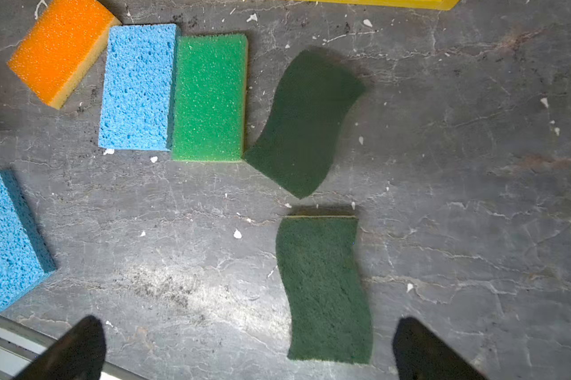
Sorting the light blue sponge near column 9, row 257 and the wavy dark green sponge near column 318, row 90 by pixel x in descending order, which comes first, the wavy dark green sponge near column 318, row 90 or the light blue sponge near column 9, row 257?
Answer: the wavy dark green sponge
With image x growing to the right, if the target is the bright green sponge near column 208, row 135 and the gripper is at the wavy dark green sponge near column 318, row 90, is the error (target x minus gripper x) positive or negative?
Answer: negative
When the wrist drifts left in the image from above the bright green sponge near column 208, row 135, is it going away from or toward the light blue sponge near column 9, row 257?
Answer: toward
